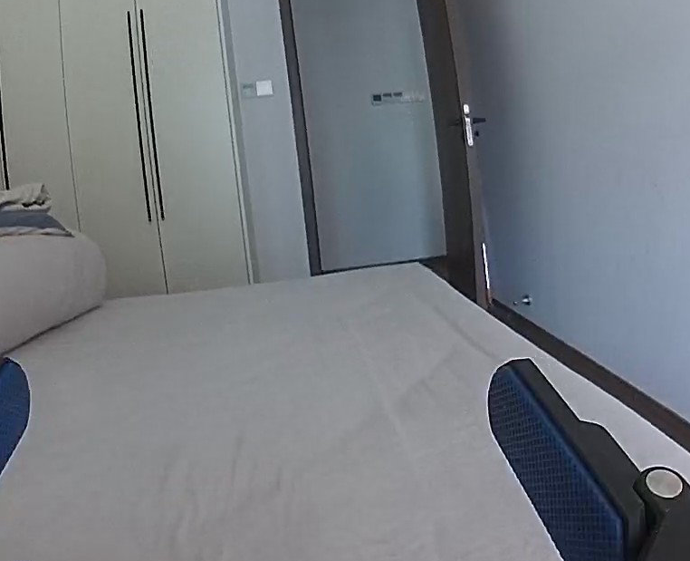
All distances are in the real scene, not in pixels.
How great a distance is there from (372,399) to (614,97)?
135.0cm

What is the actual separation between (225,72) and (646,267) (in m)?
1.909

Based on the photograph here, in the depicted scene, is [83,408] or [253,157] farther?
[253,157]

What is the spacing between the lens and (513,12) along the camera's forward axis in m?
2.124

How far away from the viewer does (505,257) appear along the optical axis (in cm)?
266.0

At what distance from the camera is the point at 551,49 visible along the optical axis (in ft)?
6.282

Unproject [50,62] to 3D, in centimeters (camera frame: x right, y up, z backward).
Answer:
(-137.4, 100.5, -222.8)

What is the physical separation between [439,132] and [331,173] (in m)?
1.331

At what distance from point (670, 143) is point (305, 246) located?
209.7cm

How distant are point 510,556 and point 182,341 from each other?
0.962 meters

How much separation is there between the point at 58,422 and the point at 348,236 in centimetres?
330.1

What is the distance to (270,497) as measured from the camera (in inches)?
24.59

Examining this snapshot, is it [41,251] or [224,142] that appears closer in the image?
[41,251]

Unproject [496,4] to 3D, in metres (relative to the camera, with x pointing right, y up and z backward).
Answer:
(0.724, 1.209, -2.255)

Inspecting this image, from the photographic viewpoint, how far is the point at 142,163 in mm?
2391

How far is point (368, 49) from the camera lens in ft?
12.654

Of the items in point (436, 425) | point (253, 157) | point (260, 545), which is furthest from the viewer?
point (253, 157)

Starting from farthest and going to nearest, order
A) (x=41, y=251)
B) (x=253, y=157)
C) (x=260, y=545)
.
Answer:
(x=253, y=157), (x=41, y=251), (x=260, y=545)

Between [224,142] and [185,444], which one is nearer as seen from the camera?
[185,444]

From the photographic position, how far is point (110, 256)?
2.464m

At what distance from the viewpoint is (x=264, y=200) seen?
2987mm

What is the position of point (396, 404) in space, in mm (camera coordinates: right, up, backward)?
(80, -188, -835)

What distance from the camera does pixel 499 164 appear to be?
259.2 centimetres
